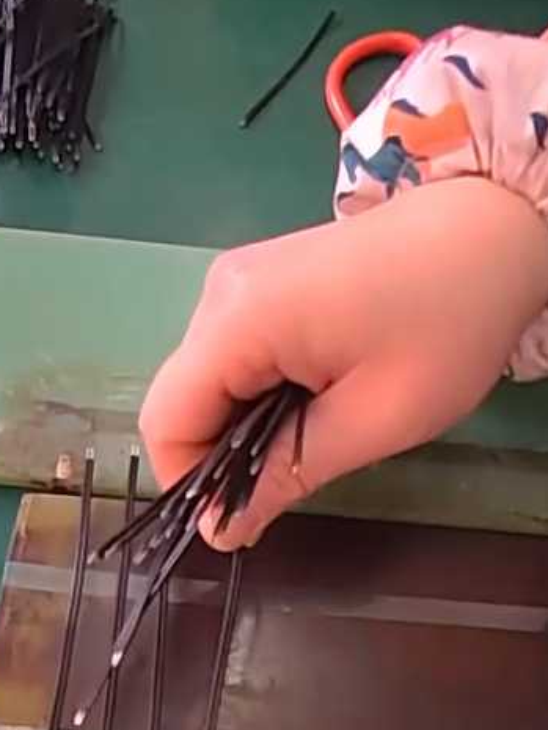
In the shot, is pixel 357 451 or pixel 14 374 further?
pixel 14 374

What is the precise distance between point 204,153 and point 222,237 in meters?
0.055

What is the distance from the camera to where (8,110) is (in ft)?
1.126

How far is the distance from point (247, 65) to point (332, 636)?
0.262 meters

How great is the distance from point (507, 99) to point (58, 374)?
0.155 meters

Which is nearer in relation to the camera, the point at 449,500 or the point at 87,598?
the point at 87,598

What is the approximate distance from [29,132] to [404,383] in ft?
0.669

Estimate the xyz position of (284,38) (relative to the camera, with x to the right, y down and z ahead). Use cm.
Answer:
(0.5, -15.4, 42.2)

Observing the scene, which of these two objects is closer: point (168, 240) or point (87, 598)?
point (87, 598)

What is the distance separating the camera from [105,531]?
0.845ft

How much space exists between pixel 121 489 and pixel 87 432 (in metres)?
0.022

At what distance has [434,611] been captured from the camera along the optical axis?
253 millimetres

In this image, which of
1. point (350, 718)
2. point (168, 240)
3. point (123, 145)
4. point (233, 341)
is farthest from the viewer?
point (123, 145)

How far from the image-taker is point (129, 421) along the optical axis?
0.906 feet

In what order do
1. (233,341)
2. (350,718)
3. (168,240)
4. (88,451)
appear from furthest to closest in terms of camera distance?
1. (168,240)
2. (88,451)
3. (350,718)
4. (233,341)

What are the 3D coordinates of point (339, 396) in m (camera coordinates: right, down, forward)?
(0.016, 0.008, 0.223)

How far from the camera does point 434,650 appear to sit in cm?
24.7

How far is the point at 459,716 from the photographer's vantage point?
23.7 cm

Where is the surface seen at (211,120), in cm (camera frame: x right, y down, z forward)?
(-2.7, -10.3, 37.4)

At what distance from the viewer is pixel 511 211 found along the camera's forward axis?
23.7 centimetres

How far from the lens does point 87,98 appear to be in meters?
0.369

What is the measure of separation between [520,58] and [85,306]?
15.5 cm

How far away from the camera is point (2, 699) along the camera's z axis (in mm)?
224
